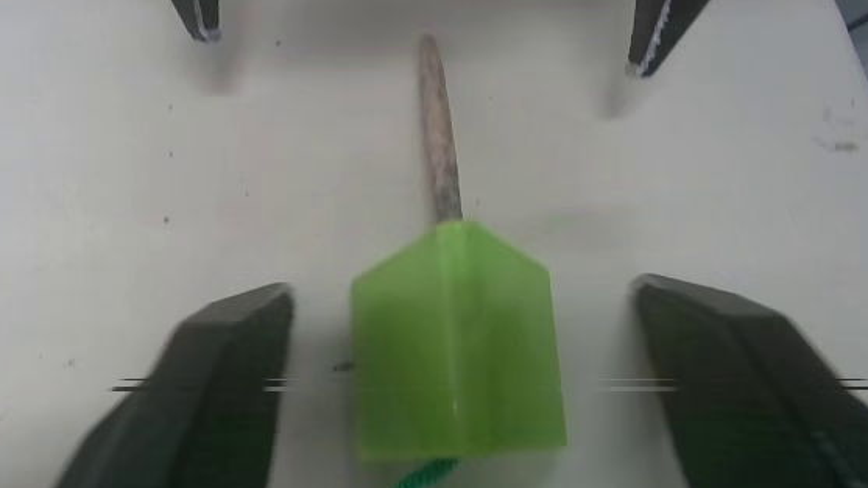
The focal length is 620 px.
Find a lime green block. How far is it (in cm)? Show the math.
Position in the image: (458, 371)
Edges: (450, 223), (463, 455)
Apparent size = sqrt((463 - 450)^2 + (455 - 223)^2) = 232 px
Physical size ≈ 2.9 cm
Depth = focal length * physical size / apparent size = 620 * 2.9 / 232 = 7.8 cm
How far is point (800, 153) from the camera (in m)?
0.11
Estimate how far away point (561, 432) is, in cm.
9.1
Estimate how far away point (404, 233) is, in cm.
10.5
